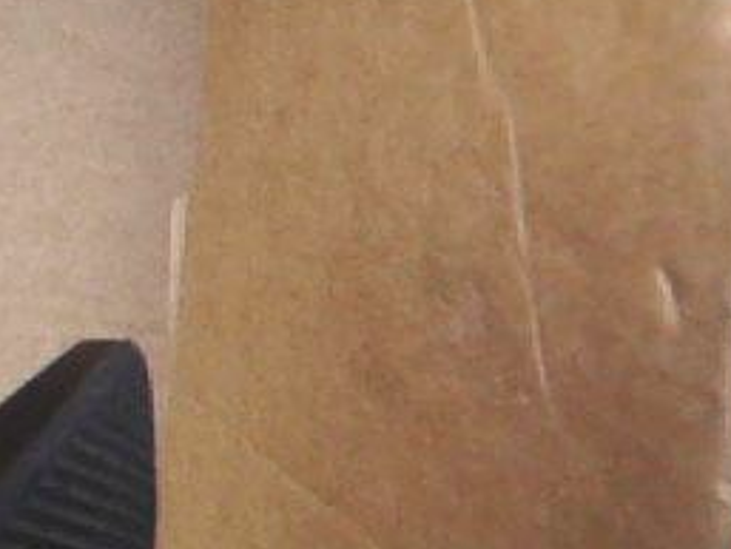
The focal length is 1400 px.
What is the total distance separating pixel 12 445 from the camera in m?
0.103

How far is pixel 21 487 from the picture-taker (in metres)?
0.098

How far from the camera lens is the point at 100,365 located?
0.115 m

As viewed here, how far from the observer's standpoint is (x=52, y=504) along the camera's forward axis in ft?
0.336

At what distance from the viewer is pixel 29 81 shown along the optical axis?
0.235 metres

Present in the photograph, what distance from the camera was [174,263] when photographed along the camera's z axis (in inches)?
9.27
